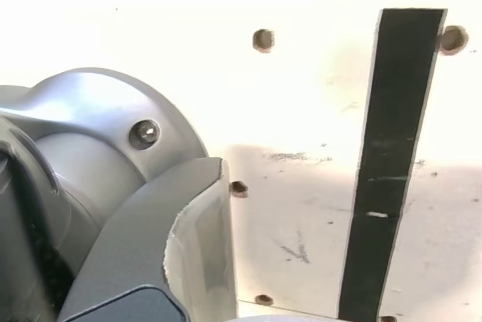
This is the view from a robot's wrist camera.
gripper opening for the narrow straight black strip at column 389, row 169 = 2 centimetres.
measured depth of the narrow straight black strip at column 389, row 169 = 16 centimetres.
